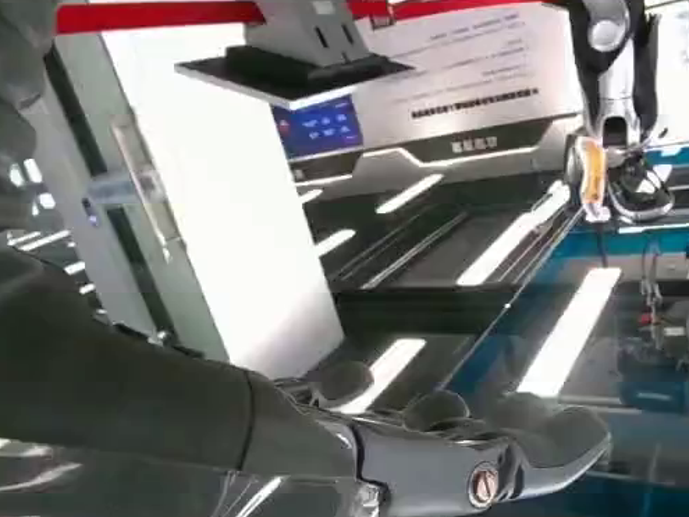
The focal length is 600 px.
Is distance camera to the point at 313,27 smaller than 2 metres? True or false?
True.
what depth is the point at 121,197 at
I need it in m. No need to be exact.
Approx. 3.53 metres.
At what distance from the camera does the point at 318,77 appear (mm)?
Approx. 1230 millimetres.
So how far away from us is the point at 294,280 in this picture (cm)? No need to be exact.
Approx. 385 centimetres.
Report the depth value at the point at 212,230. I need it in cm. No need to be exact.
Approx. 346 centimetres.
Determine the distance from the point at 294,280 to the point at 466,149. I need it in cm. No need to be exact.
Approx. 264 centimetres.
